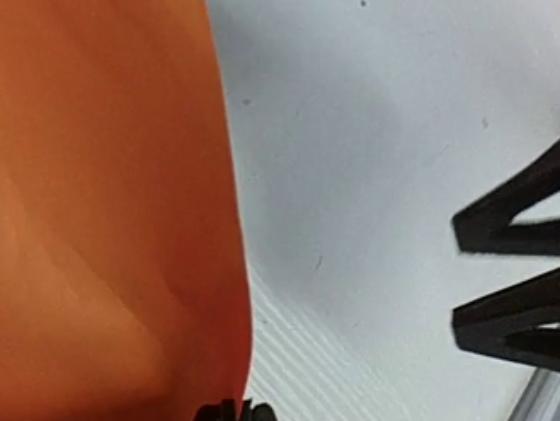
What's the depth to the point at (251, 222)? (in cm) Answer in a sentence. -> The range from the camera to the point at (251, 222) is 23.1 cm.
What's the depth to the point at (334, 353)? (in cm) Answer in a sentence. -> The range from the camera to the point at (334, 353) is 24.2 cm.
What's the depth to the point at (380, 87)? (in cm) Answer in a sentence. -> The range from the camera to the point at (380, 87) is 28.5 cm.
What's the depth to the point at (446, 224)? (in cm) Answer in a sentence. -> The range from the camera to the point at (446, 224) is 29.2 cm.
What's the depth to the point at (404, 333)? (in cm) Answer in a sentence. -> The range from the camera to the point at (404, 333) is 26.5 cm.
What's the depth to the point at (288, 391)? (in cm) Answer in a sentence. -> The range from the camera to the point at (288, 391) is 22.6 cm.
